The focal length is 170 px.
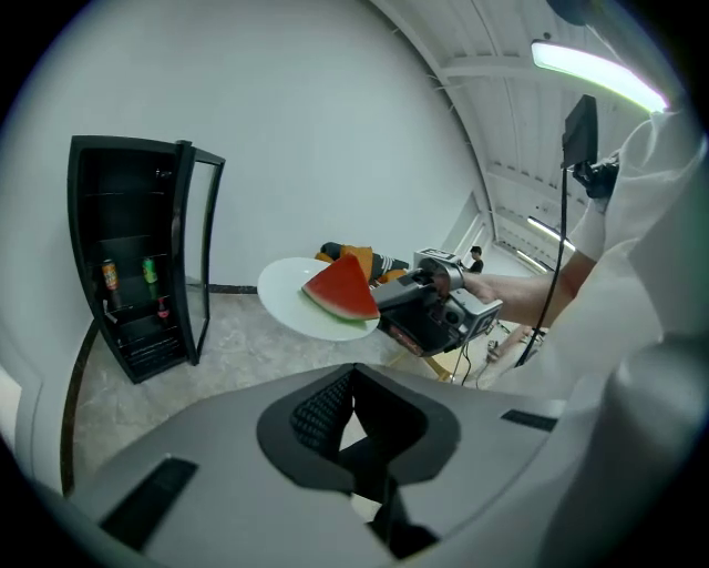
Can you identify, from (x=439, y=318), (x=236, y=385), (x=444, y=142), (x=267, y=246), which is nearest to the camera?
(x=439, y=318)

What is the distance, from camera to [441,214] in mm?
2259

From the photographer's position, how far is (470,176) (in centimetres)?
216.7

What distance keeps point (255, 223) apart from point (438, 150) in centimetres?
210.2

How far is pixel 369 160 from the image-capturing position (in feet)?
4.109

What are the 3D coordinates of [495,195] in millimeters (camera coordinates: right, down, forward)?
(3061, -1897, 2757)

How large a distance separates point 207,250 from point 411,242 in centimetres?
220.8

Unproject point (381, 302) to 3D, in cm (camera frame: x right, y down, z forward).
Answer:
(3.3, 2.4, 20.4)

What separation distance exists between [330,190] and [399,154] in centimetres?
80.4

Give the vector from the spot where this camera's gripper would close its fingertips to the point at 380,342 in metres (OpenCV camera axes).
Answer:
(0.251, 0.548, 1.518)

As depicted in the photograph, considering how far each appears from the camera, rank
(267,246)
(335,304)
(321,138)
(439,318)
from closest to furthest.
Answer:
1. (335,304)
2. (439,318)
3. (321,138)
4. (267,246)

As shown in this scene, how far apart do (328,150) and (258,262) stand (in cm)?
102.5

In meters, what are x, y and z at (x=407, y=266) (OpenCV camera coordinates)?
(0.742, -0.230, 2.315)

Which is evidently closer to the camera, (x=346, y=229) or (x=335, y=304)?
(x=335, y=304)

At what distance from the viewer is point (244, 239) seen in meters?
1.085

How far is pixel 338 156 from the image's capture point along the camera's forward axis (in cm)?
111.2

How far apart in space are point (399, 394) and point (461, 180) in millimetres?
3052

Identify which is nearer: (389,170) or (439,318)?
(439,318)

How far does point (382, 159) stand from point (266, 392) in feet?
5.681

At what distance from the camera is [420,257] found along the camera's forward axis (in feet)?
0.842

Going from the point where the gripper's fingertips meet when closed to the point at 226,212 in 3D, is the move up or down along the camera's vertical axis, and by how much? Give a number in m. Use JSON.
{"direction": "up", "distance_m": 0.529}

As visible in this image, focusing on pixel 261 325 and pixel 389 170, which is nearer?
pixel 261 325

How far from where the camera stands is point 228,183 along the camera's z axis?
82.7cm

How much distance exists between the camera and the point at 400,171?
4.844 feet

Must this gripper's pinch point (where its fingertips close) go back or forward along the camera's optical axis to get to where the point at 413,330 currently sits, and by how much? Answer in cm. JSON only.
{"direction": "forward", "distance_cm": 10.3}

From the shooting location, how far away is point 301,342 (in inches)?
47.65

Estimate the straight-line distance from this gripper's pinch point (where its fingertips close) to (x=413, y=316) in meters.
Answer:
0.137
